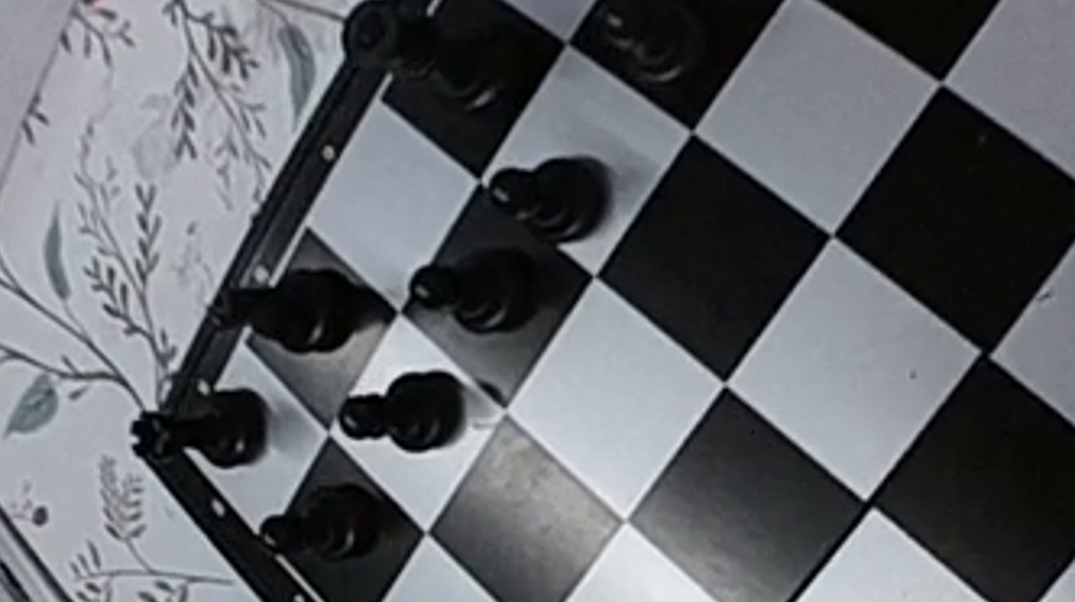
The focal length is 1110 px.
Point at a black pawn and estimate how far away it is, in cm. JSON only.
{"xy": [487, 289], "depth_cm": 20.3}
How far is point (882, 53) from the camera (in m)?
0.178
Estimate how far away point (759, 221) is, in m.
0.188
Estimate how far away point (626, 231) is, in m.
0.197
